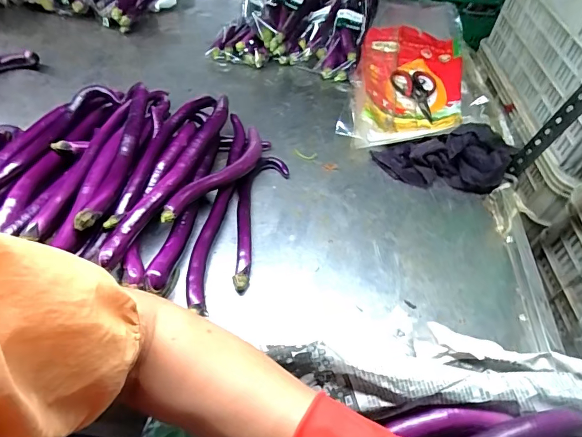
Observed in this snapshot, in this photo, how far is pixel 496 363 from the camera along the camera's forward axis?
1.519 feet

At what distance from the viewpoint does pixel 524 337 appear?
55.8 cm

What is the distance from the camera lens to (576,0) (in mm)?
823

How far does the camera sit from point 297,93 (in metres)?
0.904

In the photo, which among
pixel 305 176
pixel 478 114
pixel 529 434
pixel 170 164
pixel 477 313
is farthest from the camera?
pixel 478 114

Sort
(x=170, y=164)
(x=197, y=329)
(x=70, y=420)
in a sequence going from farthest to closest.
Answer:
(x=170, y=164), (x=197, y=329), (x=70, y=420)

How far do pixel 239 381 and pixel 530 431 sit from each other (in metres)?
0.265

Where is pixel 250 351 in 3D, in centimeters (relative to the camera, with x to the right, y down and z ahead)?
(-3.1, 10.0, 31.6)

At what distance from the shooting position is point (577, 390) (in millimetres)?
415

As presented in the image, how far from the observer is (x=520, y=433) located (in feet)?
1.212

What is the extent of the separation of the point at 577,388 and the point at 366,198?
1.256 feet

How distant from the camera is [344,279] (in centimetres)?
60.3

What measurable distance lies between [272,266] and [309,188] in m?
0.171

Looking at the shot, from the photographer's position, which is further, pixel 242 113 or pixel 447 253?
pixel 242 113

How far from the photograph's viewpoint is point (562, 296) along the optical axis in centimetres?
82.4

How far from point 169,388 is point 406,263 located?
42.8cm

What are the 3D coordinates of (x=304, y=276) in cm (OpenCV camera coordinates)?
(2.0, 8.3, 60.4)

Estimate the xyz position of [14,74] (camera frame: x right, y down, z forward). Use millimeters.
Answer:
(-562, -292, 841)

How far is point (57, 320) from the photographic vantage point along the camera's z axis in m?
0.219

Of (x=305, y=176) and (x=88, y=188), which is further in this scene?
(x=305, y=176)

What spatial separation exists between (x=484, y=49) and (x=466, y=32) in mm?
221

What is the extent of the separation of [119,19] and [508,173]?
2.921 ft
